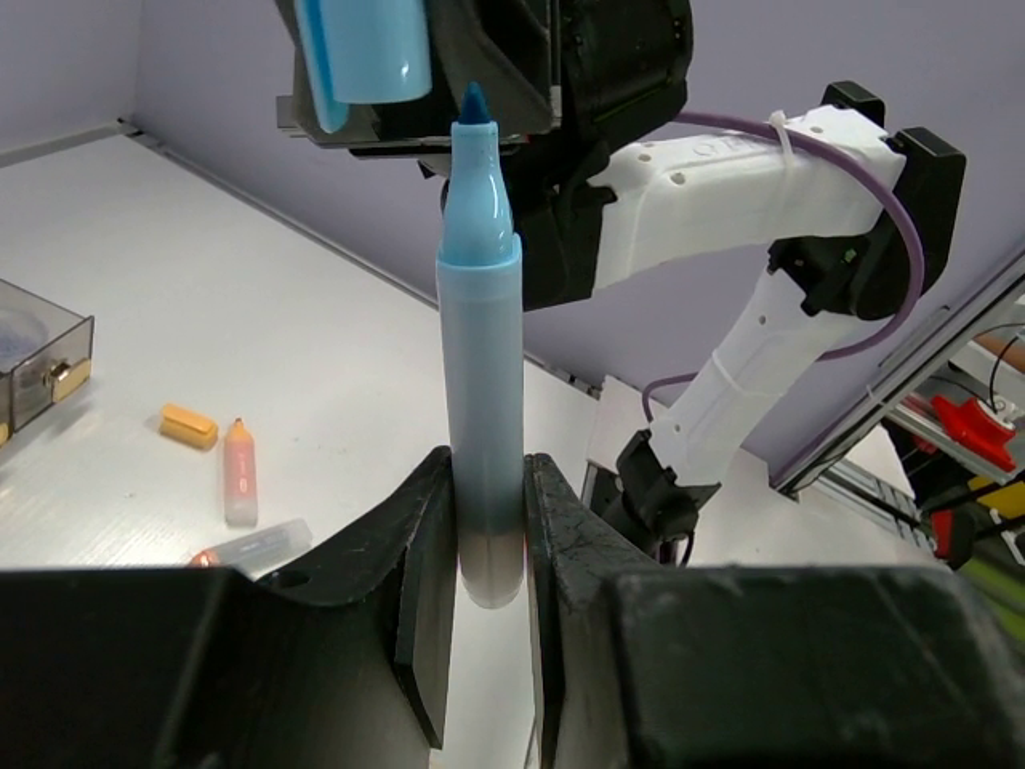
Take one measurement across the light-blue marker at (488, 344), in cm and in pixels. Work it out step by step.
Actual size ≈ 1.3 cm
Edge pixels: (443, 345), (520, 344)
Size in pixels = √((520 − 443)² + (345 − 344)²) = 77 px
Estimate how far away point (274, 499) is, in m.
0.510
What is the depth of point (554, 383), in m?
0.818
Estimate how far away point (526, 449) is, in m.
0.698
